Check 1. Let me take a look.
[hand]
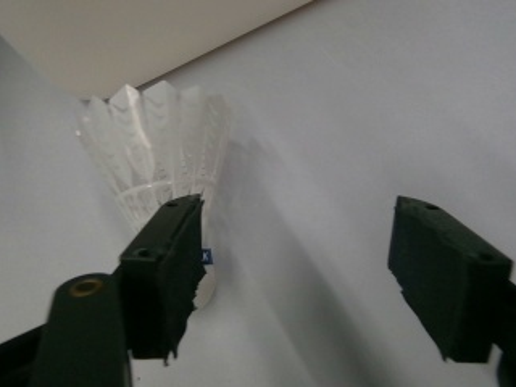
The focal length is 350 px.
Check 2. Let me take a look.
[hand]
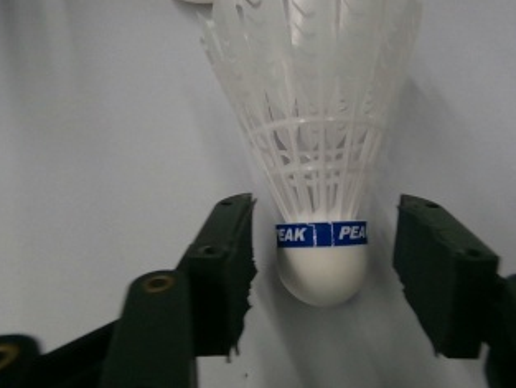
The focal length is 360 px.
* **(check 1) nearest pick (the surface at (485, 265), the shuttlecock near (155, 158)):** the surface at (485, 265)
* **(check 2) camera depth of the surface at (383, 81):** 3.2 inches
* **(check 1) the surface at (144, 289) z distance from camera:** 2.7 inches
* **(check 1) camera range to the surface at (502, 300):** 2.7 inches
